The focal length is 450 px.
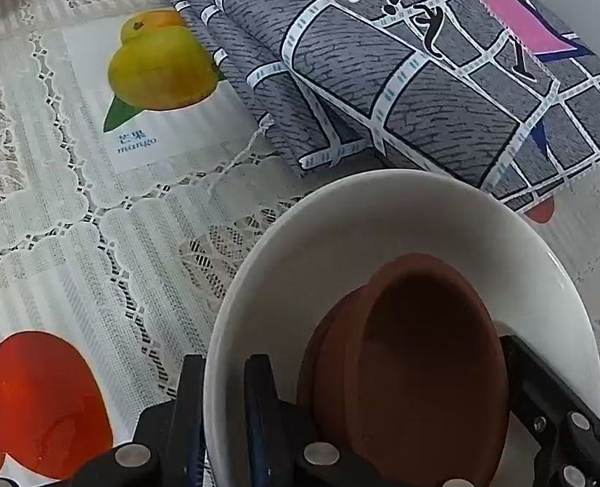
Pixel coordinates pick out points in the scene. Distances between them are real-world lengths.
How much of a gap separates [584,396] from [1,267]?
0.20m

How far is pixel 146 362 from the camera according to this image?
0.14 meters

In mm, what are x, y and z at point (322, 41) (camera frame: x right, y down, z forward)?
(10, -71, 147)

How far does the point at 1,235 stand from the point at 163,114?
86mm

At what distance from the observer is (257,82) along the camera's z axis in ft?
0.56

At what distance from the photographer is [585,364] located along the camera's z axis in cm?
11.8

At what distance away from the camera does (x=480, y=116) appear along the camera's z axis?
0.429 feet

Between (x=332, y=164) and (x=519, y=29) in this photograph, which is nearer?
(x=332, y=164)

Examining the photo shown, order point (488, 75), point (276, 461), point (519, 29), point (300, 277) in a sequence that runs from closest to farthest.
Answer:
point (276, 461) → point (300, 277) → point (488, 75) → point (519, 29)

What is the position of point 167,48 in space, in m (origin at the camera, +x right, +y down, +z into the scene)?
(-0.060, -0.094, 0.193)

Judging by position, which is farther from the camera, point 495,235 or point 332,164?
point 332,164

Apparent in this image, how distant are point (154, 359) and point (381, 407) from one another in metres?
0.07

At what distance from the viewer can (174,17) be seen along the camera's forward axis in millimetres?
199

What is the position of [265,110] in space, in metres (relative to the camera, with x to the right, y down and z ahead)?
(-0.013, -0.055, 0.179)

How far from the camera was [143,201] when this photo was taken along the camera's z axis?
0.528 feet

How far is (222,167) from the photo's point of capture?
0.579 ft

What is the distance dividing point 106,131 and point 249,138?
0.06 meters

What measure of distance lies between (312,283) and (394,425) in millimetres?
45

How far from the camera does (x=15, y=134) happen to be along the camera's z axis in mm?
158

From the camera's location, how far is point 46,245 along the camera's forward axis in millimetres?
143

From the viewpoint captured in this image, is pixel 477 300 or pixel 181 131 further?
pixel 181 131

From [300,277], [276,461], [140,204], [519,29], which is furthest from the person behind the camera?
[519,29]

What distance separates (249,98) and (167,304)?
95 millimetres
